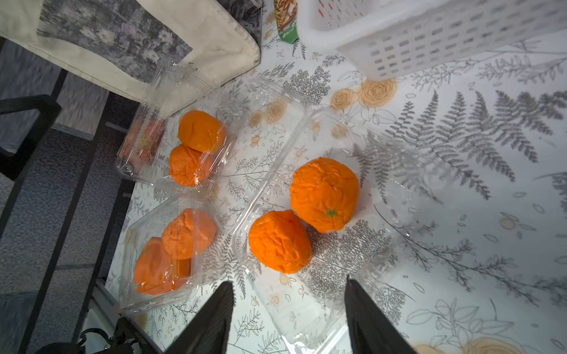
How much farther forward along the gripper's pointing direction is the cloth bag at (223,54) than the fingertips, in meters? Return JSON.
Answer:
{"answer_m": 0.370}
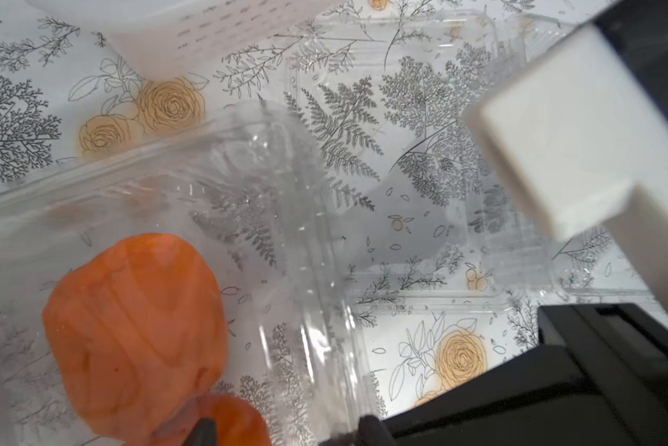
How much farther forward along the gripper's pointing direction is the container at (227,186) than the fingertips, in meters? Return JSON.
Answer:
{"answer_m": 0.138}
